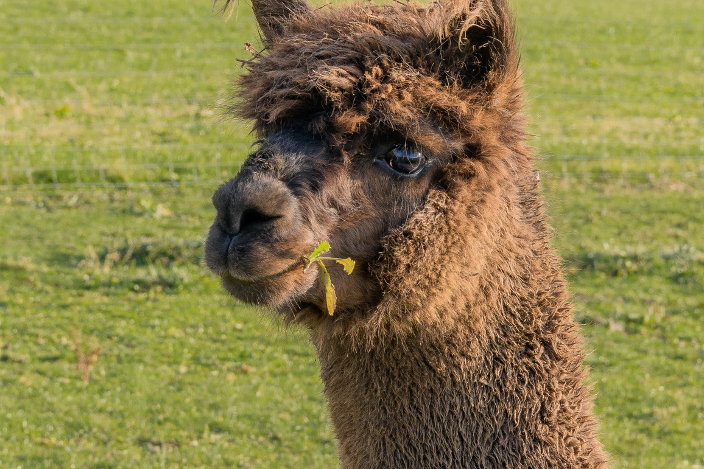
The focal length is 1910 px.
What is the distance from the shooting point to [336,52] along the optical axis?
5403mm

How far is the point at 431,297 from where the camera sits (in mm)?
5441

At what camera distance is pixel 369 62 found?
5.37 metres

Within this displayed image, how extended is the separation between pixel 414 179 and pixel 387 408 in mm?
721

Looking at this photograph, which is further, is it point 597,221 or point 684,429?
point 597,221

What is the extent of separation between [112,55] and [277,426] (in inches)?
1056

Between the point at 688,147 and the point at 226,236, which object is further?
the point at 688,147

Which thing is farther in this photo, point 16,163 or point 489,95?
point 16,163

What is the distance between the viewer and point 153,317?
1648 centimetres

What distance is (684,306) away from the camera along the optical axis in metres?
17.3

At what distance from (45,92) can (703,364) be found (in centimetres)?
1926

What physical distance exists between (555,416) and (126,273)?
41.8ft

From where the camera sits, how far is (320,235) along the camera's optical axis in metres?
5.23

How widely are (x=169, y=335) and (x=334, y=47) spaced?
1057 cm

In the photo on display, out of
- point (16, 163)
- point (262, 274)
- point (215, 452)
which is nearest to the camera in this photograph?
point (262, 274)

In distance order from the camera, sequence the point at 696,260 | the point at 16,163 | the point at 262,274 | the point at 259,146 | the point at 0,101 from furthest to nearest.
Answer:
the point at 0,101
the point at 16,163
the point at 696,260
the point at 259,146
the point at 262,274

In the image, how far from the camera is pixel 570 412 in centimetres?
573

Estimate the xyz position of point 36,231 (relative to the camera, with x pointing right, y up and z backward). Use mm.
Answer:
(-3370, 33, -20423)

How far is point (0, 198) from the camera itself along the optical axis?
22.7 meters

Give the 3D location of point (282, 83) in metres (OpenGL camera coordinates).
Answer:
(-0.20, 0.43, -5.46)

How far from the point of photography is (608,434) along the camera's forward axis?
12.8 m

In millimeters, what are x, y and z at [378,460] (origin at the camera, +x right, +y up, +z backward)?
(79, -673, -5693)

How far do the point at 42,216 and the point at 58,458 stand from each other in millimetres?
9952
